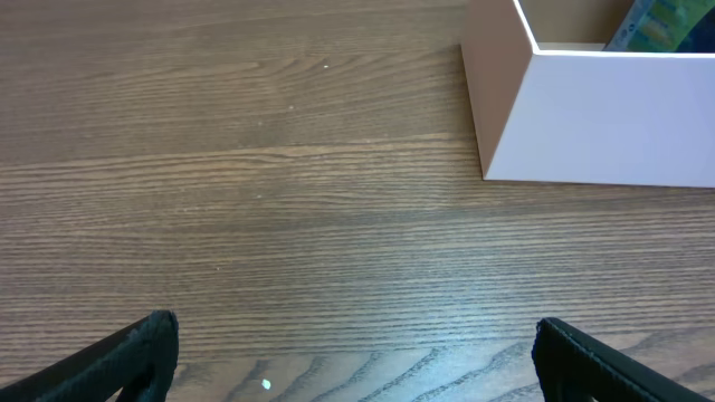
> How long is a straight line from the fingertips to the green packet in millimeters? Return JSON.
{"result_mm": 322}
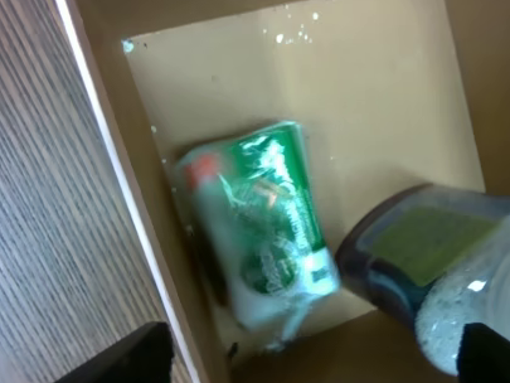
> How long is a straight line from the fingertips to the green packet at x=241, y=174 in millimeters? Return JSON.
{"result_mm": 113}
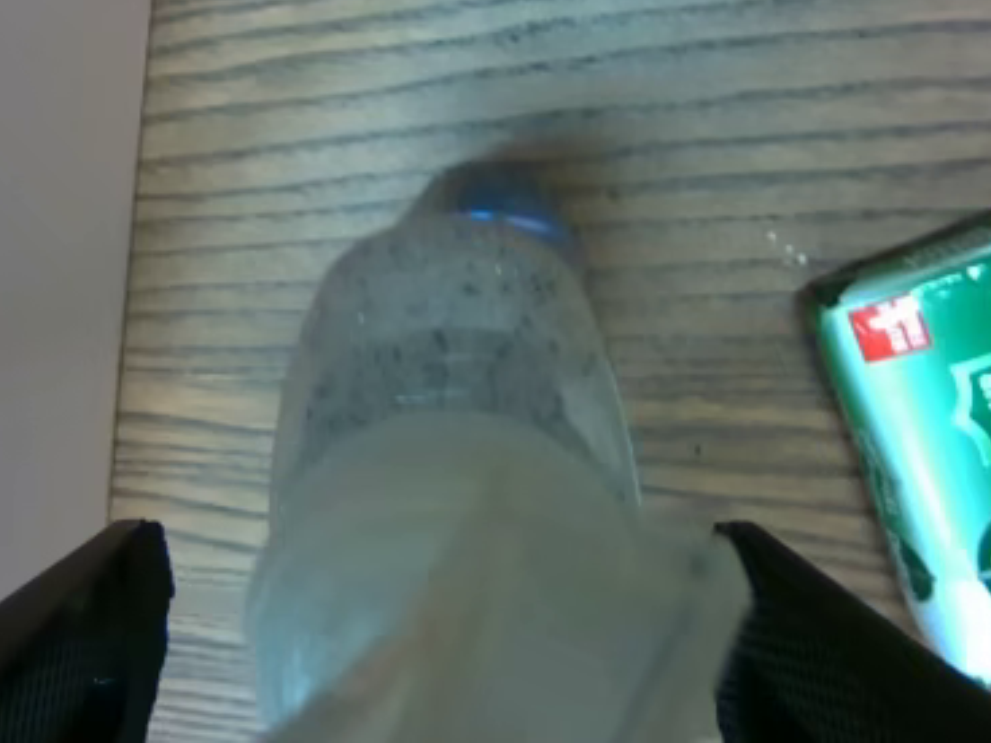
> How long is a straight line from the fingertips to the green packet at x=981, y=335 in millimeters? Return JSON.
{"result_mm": 132}
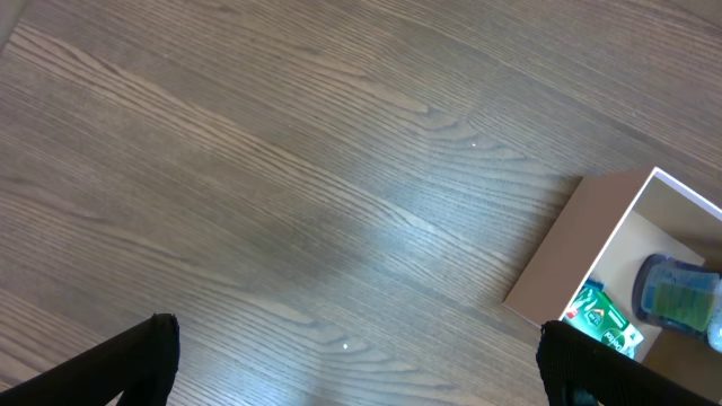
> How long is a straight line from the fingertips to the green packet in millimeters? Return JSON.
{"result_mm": 419}
